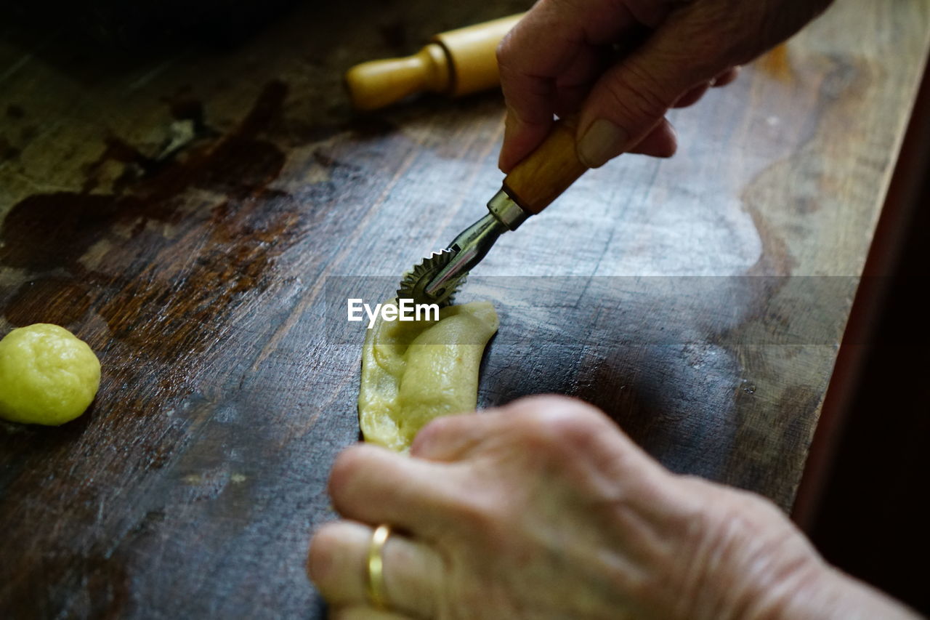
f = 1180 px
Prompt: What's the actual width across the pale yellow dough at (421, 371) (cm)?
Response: 4.8 cm

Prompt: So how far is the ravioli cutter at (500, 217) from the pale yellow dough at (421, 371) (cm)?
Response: 6.7 cm

